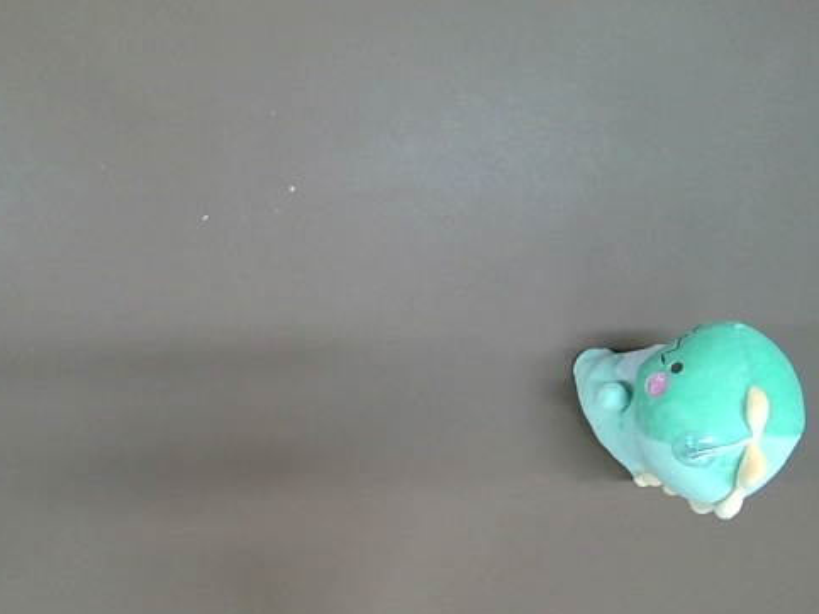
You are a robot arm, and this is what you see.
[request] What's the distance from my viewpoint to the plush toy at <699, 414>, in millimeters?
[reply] 424 mm
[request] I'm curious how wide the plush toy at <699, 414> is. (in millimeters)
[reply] 150 mm
